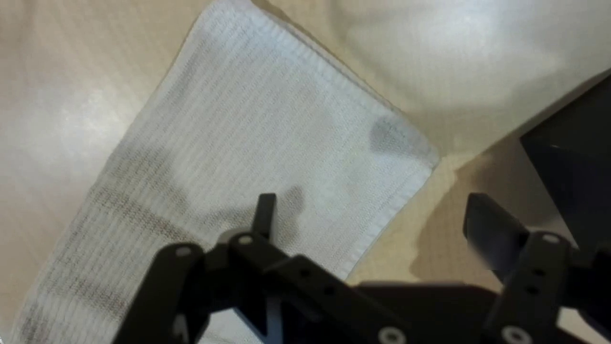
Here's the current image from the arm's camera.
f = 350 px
How much is the distance from pixel column 29, row 143 to pixel column 264, row 261? [centimetres] Answer in a sentence.
The straight-line distance between pixel column 29, row 143 and pixel column 264, row 261 is 27.1 centimetres.
Seen from the camera, which is farther off, pixel column 255, row 261 or pixel column 597, row 228? Answer in a sentence.
As for pixel column 255, row 261 and pixel column 597, row 228, the farther away is pixel column 597, row 228.
What's the depth of pixel column 402, row 93 in this frame? [centimetres] Answer in a sentence.
Relative to the camera, pixel column 402, row 93 sits at a depth of 28.5 centimetres.
Range to pixel column 264, row 261? [centimetres] Answer in a sentence.
Along the camera's viewing axis, pixel column 264, row 261 is 10.4 centimetres out.
